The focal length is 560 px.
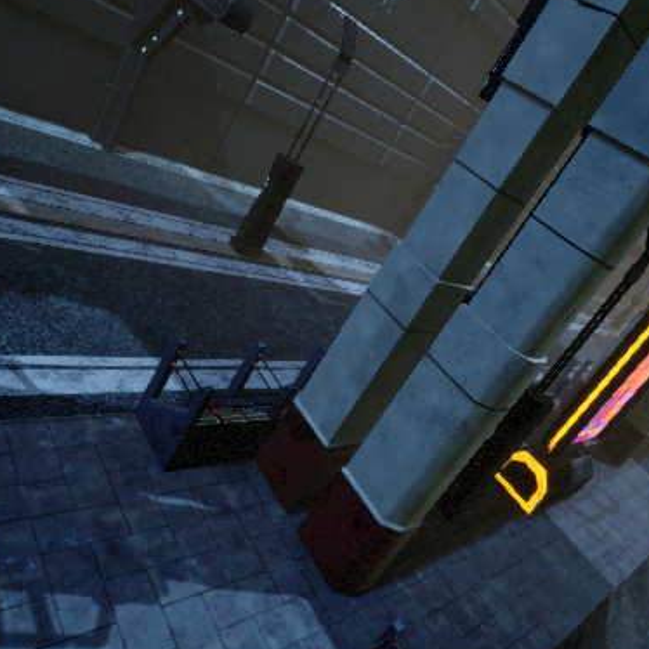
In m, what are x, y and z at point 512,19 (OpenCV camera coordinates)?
(6.88, -11.09, 19.04)

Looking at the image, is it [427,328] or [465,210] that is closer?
[465,210]

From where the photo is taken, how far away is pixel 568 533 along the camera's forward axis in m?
10.2

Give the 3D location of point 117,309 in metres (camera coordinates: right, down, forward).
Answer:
(-3.16, -0.26, 9.19)

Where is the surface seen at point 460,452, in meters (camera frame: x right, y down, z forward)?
(1.44, 1.31, 5.65)

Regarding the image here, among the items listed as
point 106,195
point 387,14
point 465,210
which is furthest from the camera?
point 387,14

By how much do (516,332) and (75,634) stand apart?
15.2 feet

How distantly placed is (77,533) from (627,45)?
710 cm

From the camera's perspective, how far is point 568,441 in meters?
9.37

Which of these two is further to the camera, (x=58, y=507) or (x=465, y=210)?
(x=58, y=507)

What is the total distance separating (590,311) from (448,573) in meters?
30.2

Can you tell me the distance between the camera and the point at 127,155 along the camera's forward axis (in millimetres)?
14937

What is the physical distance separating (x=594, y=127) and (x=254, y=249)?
31.2ft

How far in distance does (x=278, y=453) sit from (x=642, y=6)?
6317mm

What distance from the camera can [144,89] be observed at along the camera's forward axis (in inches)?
581

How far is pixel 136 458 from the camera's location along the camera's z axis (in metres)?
6.94

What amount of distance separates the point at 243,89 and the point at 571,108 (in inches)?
493

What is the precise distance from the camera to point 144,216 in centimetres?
1248

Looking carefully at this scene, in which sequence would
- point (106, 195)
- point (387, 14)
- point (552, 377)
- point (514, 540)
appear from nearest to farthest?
point (552, 377), point (514, 540), point (106, 195), point (387, 14)

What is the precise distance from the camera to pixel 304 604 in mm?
6330

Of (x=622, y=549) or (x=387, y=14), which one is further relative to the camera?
(x=387, y=14)

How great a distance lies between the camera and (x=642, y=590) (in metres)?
10.9

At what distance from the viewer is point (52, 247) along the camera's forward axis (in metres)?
9.77
